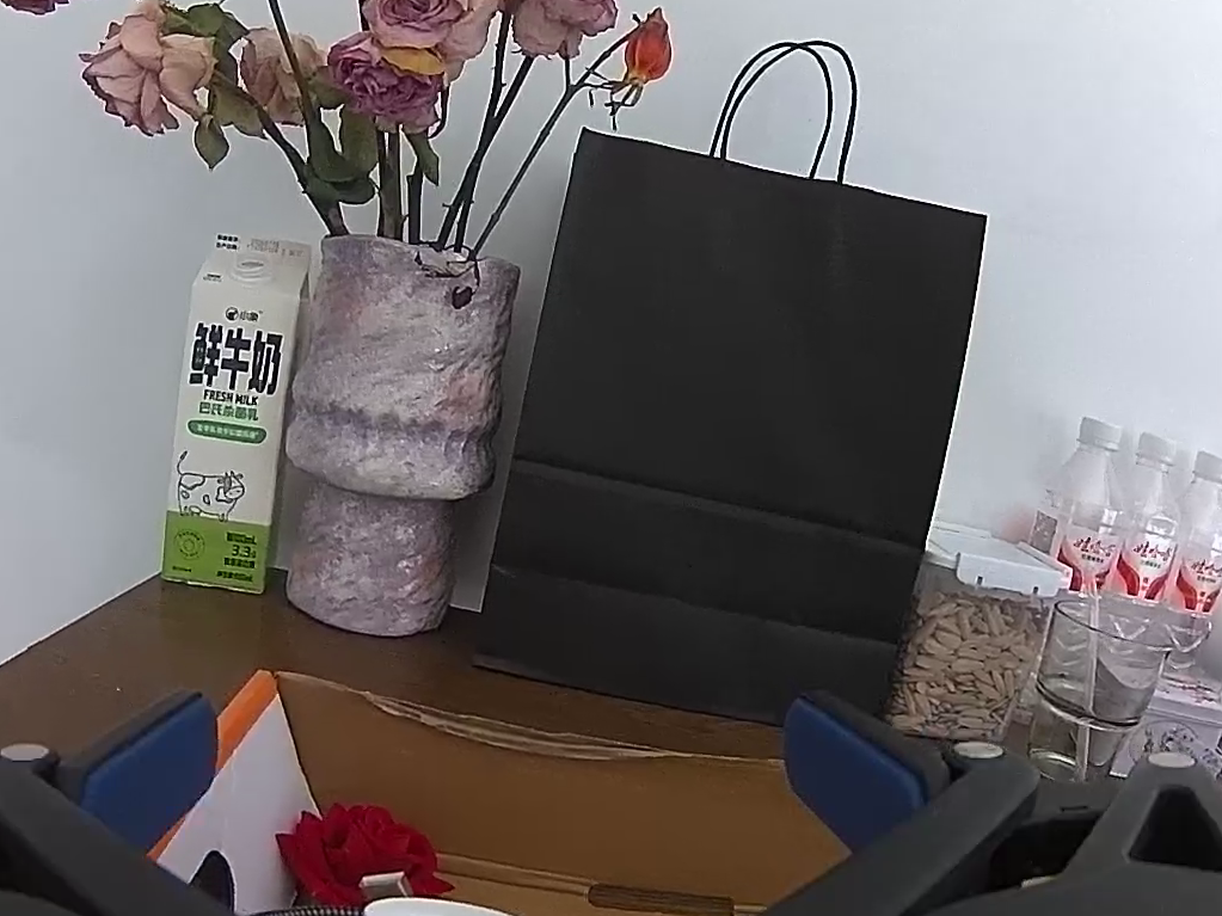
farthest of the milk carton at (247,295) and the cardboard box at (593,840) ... the milk carton
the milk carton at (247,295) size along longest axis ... 0.232 m
